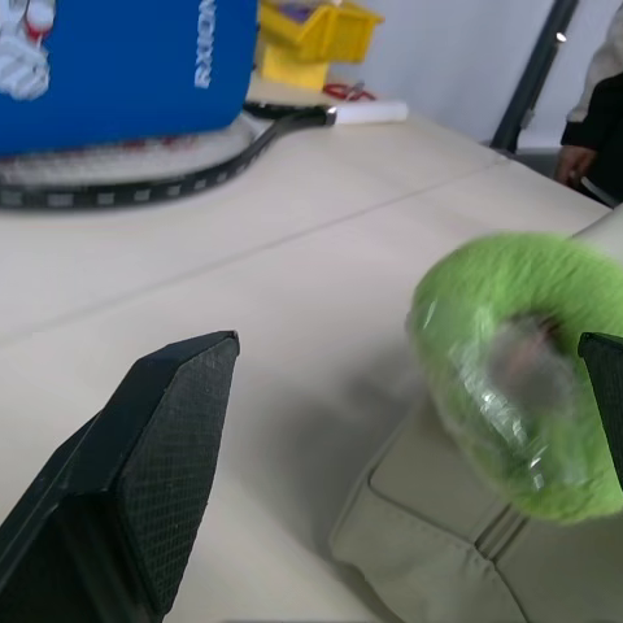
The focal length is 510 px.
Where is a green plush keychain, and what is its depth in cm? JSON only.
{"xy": [544, 453], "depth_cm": 10.5}
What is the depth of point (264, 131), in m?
0.53
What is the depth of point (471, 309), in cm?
11.7
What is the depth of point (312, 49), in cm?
73.2
